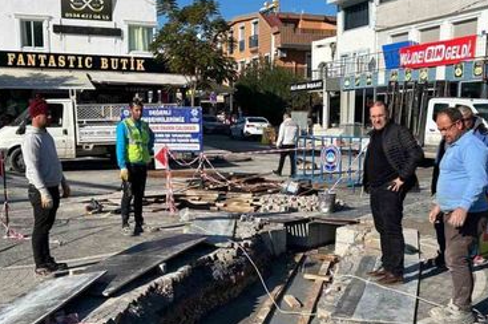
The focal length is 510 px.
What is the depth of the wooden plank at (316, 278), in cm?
646.1
